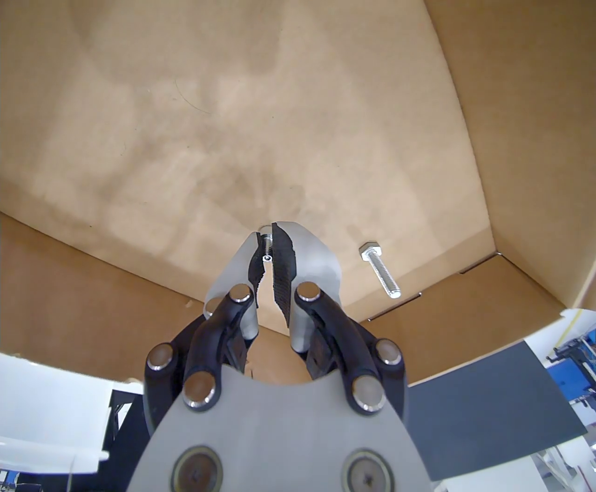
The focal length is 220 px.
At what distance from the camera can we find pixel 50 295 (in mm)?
106

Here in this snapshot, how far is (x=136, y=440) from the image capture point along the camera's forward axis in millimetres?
780

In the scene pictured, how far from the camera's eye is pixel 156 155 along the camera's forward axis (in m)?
0.101

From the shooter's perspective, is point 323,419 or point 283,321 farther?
point 283,321

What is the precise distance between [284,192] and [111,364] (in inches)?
4.91

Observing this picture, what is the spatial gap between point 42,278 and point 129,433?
3.510ft

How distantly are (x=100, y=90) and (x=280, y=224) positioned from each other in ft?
0.306

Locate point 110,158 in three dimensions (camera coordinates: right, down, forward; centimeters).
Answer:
(-7.9, -3.7, 9.9)

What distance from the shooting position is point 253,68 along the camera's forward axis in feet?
0.274

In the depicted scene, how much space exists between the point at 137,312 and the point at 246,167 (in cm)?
10.9

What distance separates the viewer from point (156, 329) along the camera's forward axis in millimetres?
138

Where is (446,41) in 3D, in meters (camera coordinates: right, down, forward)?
(0.062, -0.077, 0.077)

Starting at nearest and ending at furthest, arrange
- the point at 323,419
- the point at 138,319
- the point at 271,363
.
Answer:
the point at 323,419 < the point at 138,319 < the point at 271,363

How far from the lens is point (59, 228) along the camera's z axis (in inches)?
4.60

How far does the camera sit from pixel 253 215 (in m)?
0.128

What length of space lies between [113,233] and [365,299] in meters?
0.194

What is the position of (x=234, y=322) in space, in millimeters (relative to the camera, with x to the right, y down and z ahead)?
(-18, 29, 79)

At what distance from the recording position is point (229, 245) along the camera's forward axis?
14.1 cm

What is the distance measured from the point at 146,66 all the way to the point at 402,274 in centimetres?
20.3

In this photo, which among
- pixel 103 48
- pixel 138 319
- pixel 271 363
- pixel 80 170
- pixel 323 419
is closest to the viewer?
pixel 323 419

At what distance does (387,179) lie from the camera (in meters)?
0.122

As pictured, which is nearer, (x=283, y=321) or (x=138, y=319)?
(x=138, y=319)

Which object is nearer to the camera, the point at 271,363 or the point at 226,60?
the point at 226,60
